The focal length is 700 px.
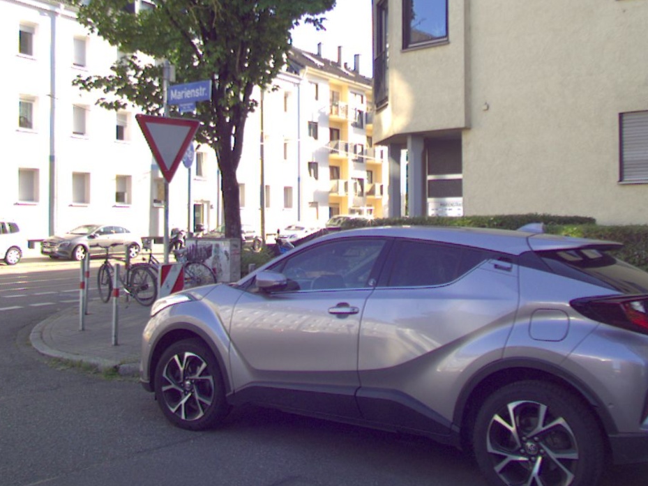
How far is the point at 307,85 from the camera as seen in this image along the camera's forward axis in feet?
157

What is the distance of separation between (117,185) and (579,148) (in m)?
27.1

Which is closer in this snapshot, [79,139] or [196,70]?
[196,70]

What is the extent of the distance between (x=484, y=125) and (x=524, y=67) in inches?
44.2

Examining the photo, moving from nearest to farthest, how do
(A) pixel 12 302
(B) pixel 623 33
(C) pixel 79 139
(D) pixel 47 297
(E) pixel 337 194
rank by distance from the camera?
(B) pixel 623 33
(A) pixel 12 302
(D) pixel 47 297
(C) pixel 79 139
(E) pixel 337 194

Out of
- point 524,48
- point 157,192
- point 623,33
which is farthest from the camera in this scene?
point 157,192

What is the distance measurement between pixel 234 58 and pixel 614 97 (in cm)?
730

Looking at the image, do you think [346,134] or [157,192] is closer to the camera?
[157,192]

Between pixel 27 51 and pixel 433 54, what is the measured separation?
2530cm

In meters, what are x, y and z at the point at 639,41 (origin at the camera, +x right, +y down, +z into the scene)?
(4.62, -2.89, 10.18)

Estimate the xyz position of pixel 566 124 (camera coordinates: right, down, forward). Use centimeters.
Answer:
(378, -181, 1089)

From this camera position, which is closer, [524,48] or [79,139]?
[524,48]

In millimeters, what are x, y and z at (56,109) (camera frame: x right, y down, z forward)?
(-11932, -5793, 30366)

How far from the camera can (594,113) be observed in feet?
34.8

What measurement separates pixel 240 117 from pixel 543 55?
6447 mm

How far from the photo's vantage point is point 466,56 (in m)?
11.7

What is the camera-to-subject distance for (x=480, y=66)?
38.6 feet

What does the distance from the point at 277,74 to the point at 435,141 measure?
166 inches

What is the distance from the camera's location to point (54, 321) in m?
10.8

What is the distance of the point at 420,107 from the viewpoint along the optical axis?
40.3 ft

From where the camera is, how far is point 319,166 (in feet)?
161

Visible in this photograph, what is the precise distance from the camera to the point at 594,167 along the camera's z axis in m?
10.7

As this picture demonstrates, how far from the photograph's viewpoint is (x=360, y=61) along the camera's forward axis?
62363mm
